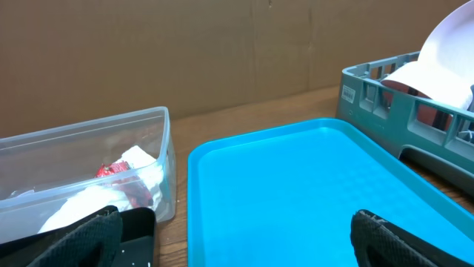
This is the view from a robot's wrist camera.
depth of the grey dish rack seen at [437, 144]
12 in
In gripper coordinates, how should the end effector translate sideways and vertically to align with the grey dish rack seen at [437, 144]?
right by 10 in, then down by 3 in
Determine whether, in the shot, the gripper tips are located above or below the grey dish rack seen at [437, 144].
below
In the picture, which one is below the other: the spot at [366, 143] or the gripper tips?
the gripper tips
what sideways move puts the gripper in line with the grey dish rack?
right by 10 in
